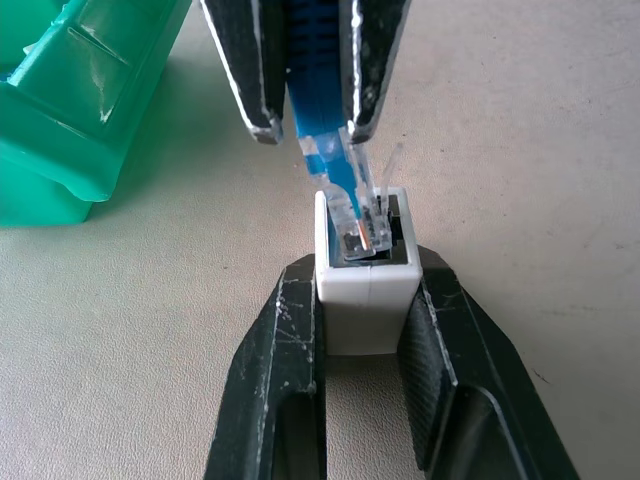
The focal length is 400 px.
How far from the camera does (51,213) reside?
112 millimetres

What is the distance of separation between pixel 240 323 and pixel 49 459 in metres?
0.05

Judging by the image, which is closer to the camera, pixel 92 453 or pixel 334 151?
pixel 334 151

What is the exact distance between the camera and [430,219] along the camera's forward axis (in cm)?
10.7

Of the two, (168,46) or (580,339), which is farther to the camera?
(168,46)

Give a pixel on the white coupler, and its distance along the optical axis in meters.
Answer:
(366, 286), 0.068 meters

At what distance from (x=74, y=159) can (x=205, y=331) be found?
0.165ft

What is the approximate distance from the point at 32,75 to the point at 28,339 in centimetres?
6.4

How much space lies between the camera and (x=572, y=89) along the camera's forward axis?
0.437ft

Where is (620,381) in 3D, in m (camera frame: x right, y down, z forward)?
(0.061, 0.029, 0.080)

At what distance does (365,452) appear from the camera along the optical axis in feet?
0.24

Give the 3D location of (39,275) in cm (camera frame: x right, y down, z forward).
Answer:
(-7.8, 1.0, 10.8)

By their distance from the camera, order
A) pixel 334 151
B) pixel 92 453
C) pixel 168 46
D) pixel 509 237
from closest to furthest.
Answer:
pixel 334 151
pixel 92 453
pixel 509 237
pixel 168 46

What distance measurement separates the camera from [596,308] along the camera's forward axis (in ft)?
0.29

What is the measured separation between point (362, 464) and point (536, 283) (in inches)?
2.28

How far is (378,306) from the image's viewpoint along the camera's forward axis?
7.3 cm

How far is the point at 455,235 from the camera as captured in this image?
10.3cm

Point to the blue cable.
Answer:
(318, 70)

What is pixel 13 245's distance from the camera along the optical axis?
0.12m
